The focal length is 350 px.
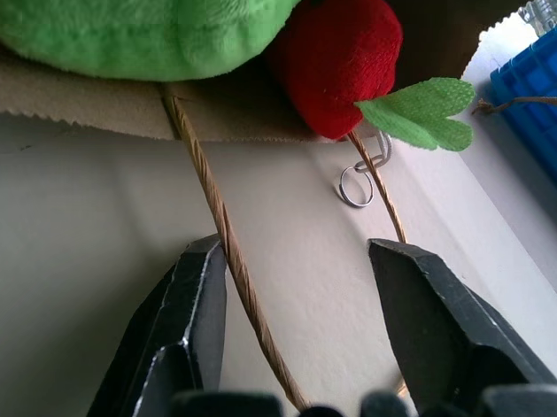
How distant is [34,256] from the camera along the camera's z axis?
0.274ft

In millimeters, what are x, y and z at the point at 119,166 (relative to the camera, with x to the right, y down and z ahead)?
(-48, -12, 104)

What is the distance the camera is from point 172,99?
0.102 m

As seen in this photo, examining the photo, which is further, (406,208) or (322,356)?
(406,208)

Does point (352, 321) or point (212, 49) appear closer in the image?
point (212, 49)

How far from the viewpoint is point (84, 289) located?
86mm

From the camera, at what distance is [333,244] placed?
146 millimetres

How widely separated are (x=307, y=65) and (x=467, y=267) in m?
0.141

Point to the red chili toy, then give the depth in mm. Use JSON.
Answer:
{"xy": [338, 62], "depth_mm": 119}

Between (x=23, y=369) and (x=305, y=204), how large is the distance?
105 mm

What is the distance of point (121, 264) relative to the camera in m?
0.094

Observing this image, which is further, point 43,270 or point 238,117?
point 238,117

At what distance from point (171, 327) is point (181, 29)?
0.063 m

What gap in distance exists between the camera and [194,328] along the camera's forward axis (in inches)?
2.45

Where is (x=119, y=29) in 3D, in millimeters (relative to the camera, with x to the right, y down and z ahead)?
(-33, -37, 72)

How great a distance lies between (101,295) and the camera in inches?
3.46

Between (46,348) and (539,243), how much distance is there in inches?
12.17

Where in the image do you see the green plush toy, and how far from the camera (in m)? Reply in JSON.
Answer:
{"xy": [145, 31], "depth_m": 0.075}

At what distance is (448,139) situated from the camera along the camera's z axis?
12.6 cm
